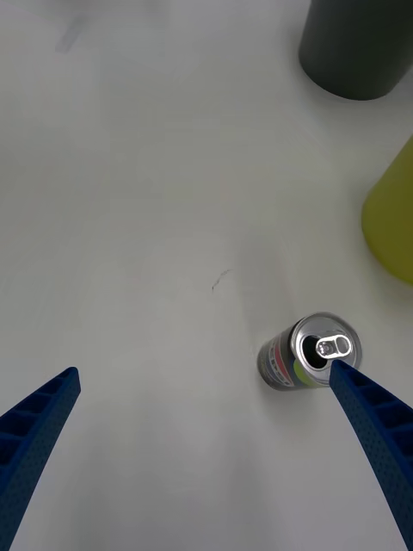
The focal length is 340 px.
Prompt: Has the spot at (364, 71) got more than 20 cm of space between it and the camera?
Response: Yes.

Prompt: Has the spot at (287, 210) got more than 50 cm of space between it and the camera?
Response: No.

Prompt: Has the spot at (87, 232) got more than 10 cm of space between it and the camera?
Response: Yes.

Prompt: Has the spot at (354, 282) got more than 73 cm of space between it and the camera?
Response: No.

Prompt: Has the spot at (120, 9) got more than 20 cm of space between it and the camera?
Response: Yes.

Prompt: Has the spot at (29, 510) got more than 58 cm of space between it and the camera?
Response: No.

